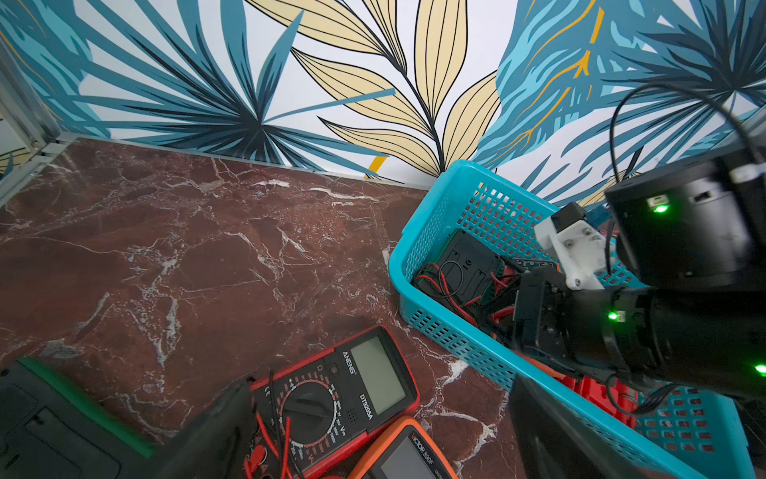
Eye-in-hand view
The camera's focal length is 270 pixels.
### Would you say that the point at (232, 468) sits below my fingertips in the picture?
Yes.

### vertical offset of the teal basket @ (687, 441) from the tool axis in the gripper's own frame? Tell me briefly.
Should be 196 mm down.

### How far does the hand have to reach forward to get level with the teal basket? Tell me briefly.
Approximately 87 mm.

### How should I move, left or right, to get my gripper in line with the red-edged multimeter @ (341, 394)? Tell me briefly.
I'm going with left.

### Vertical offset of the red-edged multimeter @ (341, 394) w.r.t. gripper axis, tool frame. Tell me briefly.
Estimate: 148 mm down.

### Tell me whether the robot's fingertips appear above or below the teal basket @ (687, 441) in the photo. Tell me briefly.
The robot's fingertips appear above the teal basket @ (687, 441) in the photo.

